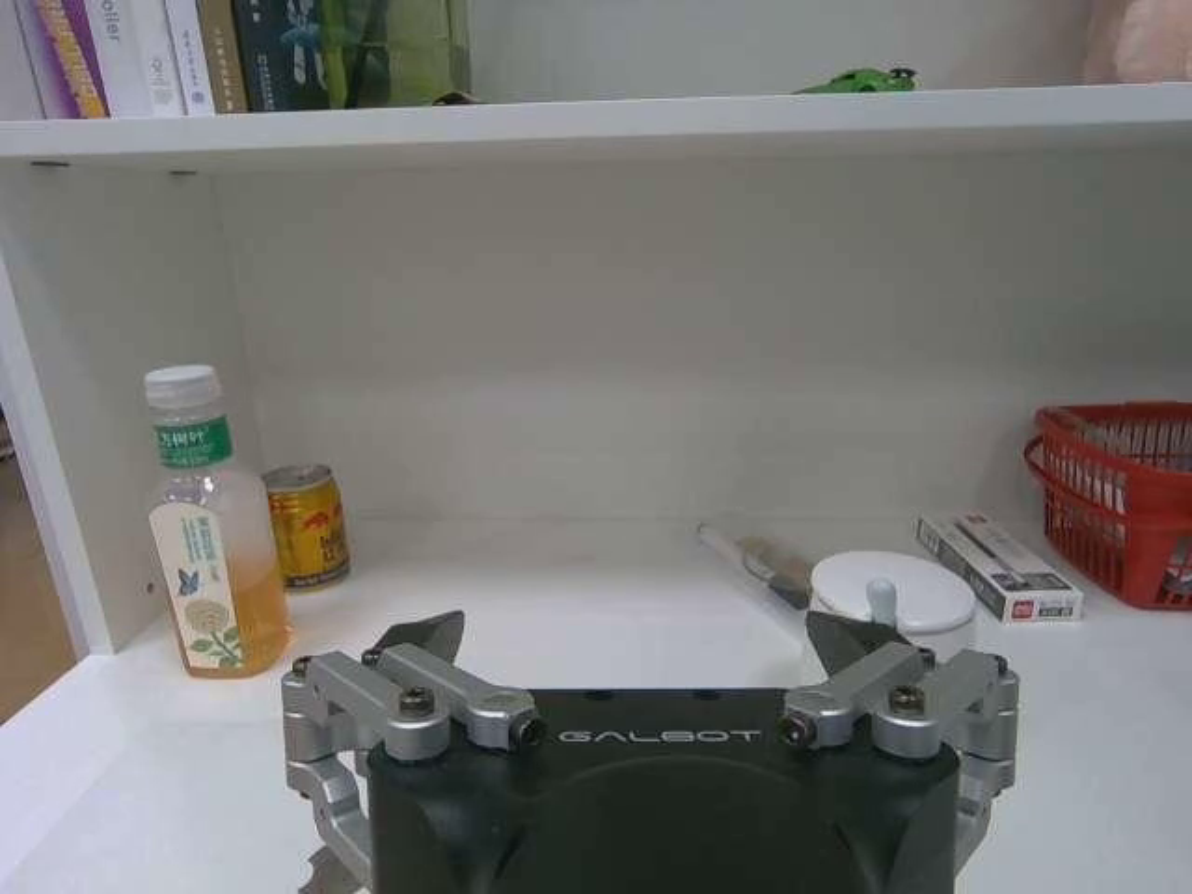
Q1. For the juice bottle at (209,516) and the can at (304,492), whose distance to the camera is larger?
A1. can

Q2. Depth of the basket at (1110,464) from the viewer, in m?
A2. 0.528

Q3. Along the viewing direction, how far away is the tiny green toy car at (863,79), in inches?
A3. 17.6

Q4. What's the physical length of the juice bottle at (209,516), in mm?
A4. 204

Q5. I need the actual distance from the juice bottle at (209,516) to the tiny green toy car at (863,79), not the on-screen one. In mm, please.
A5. 483

